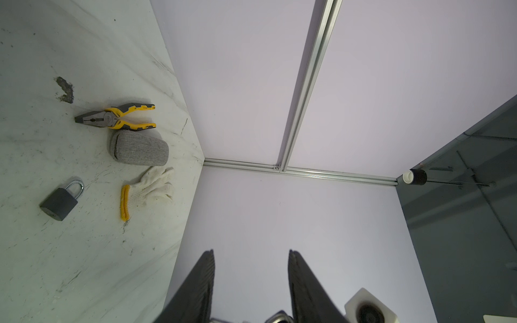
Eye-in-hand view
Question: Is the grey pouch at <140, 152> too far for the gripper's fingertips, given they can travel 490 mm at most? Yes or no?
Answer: no

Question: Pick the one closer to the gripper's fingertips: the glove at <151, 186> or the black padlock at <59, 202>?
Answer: the black padlock

